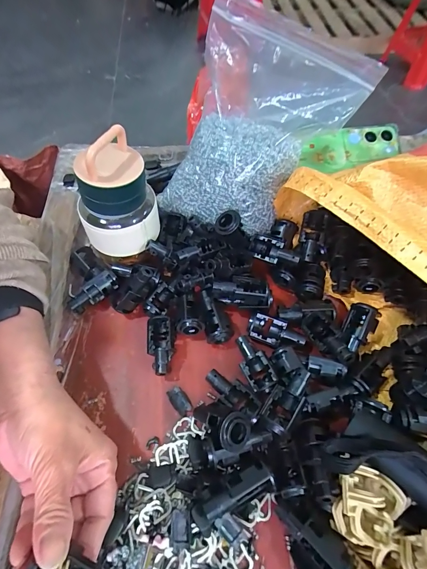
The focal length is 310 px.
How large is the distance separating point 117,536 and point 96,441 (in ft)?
0.228

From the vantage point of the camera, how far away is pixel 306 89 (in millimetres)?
313

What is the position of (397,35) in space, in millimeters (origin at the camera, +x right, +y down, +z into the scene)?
(964, -1316, 1672)

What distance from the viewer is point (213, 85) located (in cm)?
31.0

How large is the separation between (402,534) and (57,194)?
45.5cm

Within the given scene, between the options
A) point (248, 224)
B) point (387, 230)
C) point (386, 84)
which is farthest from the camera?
point (386, 84)

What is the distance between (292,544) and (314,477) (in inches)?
2.07

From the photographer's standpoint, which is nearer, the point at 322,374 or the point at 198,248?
the point at 322,374

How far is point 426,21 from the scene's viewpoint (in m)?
1.774

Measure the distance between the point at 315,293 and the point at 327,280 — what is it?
42 millimetres

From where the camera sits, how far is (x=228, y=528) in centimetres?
22.3

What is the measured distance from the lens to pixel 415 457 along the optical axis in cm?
18.8

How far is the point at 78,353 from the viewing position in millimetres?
292

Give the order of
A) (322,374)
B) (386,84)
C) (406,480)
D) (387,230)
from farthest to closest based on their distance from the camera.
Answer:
(386,84), (322,374), (387,230), (406,480)

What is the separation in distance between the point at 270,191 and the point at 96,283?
0.198 meters

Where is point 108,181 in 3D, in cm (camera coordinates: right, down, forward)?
(-8.9, -8.6, 25.3)

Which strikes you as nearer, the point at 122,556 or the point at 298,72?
the point at 122,556

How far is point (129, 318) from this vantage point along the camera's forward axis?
314mm

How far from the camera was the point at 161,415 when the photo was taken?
0.266m

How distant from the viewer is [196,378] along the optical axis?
0.284m

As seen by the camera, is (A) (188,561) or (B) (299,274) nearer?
(A) (188,561)

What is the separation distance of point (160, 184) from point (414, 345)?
0.310 m

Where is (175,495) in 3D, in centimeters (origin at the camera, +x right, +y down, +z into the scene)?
(-2.9, 15.8, 23.1)
